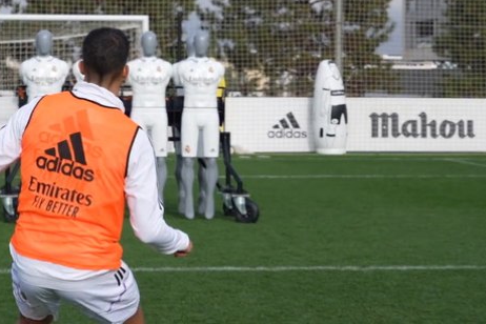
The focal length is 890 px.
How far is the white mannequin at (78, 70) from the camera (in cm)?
1030.5
